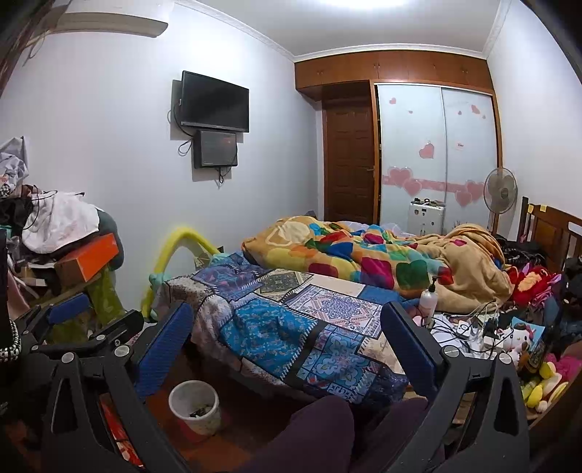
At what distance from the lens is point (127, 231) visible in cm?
113.1

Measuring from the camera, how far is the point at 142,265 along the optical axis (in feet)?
4.078

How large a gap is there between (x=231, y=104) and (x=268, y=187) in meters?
0.982

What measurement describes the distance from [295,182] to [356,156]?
3.256 feet

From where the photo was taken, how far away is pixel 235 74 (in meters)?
1.599

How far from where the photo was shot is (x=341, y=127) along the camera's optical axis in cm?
292.3

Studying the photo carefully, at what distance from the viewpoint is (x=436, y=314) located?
69.6 centimetres

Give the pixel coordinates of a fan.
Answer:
[500,191]

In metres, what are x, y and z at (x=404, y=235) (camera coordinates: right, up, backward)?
(0.862, 0.045, -1.452)

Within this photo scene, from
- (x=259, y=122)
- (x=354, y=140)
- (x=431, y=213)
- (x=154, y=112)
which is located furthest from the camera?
(x=354, y=140)

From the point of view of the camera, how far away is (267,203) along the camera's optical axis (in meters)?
2.364

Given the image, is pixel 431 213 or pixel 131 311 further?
pixel 431 213

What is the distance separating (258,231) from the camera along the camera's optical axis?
7.573 feet

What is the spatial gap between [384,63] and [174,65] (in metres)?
2.225

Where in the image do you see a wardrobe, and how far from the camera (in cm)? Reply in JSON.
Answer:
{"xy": [437, 145], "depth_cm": 184.7}

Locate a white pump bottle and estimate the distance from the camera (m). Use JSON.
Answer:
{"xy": [429, 297], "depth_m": 0.656}

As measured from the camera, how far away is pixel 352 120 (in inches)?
110.11

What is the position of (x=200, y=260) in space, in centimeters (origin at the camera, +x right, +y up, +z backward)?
(-65.4, -14.7, -166.4)

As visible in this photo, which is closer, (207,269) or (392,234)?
(207,269)

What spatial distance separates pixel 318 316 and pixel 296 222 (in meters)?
0.742
